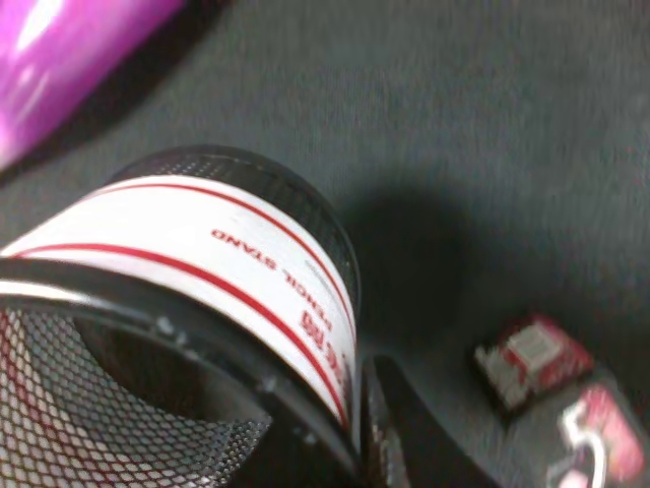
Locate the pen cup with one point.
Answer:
(214, 268)

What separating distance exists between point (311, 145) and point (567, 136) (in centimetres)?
11.7

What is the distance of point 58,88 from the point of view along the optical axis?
25.2cm

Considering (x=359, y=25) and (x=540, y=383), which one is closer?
(x=540, y=383)

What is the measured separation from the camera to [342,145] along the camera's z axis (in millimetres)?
284

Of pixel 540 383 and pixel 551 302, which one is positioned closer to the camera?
pixel 540 383

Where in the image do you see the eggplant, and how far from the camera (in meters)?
(71, 61), 0.246 meters

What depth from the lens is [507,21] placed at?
10.87 inches

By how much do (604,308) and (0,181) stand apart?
28.7 cm

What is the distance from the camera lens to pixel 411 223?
0.950 ft

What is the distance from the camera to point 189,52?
278 millimetres

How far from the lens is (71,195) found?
0.942ft

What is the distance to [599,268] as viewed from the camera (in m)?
0.292

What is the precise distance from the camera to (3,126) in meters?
0.254

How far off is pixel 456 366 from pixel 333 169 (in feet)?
0.366

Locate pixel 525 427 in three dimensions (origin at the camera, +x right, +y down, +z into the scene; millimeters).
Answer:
(71, 65, 222)

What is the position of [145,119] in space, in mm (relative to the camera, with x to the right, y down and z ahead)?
(-82, -57, 282)
